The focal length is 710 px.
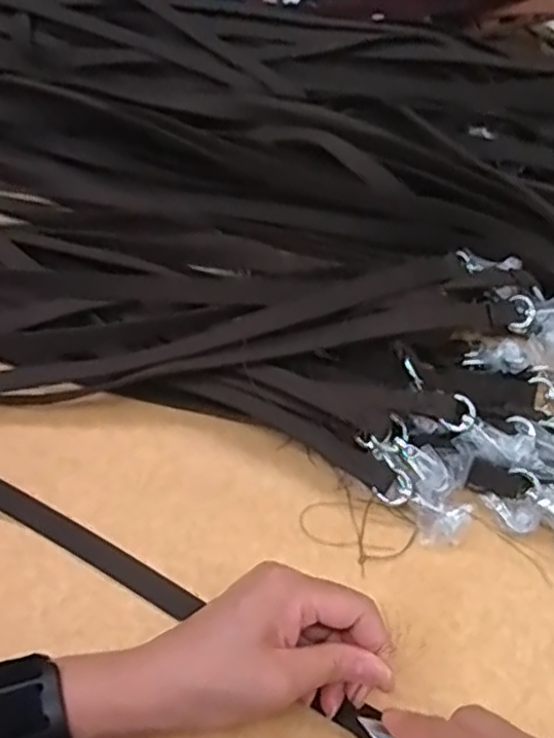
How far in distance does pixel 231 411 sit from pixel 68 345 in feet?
0.355

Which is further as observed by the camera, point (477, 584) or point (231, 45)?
point (231, 45)

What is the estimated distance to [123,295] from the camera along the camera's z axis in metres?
0.499

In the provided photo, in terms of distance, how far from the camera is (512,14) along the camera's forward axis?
2.344ft

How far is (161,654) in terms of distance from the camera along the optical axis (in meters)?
0.308

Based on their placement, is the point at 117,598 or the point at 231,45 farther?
the point at 231,45

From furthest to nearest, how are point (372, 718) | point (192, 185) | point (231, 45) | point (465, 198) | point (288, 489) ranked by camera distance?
point (231, 45), point (192, 185), point (465, 198), point (288, 489), point (372, 718)

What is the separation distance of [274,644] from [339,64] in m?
0.525

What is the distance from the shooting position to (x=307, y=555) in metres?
0.394

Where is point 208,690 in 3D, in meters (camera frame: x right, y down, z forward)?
(-0.030, 0.139, 0.295)

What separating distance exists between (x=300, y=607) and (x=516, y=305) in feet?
0.908

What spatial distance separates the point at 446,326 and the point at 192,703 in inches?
11.22

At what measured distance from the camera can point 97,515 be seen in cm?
42.1

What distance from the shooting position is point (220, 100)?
616 mm

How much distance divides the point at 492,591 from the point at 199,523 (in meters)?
0.173

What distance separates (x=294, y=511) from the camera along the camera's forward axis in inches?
16.28

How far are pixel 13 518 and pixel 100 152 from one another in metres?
0.320

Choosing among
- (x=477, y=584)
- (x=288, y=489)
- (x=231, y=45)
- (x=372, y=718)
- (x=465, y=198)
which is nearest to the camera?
(x=372, y=718)

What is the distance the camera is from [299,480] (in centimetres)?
42.8

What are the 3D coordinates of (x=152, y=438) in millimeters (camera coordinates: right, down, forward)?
(-75, 45, 451)

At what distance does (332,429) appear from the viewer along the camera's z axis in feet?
1.387

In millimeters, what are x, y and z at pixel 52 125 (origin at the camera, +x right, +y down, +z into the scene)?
(-170, -184, 618)

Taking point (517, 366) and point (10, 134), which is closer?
point (517, 366)
